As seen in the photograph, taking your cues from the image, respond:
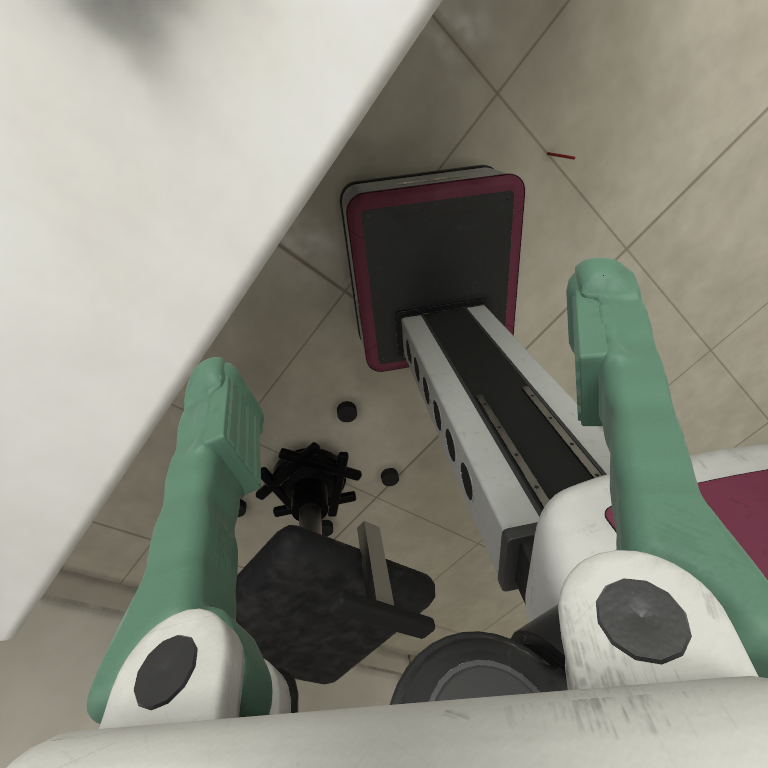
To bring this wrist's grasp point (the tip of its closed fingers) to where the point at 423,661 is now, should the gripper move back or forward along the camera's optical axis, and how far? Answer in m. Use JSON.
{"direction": "forward", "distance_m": 0.087}

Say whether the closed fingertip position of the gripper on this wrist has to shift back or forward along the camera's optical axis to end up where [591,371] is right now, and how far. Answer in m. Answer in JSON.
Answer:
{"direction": "back", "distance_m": 0.043}

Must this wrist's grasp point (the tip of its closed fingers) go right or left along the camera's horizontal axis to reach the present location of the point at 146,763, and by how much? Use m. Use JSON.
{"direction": "left", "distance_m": 0.028}

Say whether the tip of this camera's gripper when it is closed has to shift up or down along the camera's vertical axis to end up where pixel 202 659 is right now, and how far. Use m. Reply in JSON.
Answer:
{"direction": "down", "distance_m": 0.050}

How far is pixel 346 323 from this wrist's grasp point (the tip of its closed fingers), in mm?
1136

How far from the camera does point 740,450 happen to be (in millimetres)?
324

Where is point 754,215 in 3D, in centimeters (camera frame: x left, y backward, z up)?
(-111.4, -128.1, 50.6)

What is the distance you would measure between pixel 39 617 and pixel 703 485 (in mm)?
1979

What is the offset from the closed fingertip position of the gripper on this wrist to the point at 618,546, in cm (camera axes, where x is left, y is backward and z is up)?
(-3.4, 6.6, -3.7)

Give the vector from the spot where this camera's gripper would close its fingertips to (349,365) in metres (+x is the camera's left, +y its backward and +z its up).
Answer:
(0.112, -1.196, 0.047)

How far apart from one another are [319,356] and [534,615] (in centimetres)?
104.7

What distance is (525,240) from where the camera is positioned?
120.7 centimetres

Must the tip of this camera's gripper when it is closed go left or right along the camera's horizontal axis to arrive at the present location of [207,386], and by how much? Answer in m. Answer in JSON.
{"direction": "left", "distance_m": 0.057}

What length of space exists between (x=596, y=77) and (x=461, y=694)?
1289 mm

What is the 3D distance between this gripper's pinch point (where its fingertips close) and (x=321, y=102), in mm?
286

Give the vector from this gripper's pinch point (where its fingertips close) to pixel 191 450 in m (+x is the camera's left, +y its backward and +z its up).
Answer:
(0.052, 0.029, -0.027)

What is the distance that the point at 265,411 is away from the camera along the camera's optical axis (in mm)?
1371

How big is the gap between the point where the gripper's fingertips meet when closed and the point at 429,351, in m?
0.716

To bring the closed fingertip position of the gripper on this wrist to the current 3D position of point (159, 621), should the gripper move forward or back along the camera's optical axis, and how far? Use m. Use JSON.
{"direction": "back", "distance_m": 0.064}

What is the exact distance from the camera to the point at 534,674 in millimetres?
212
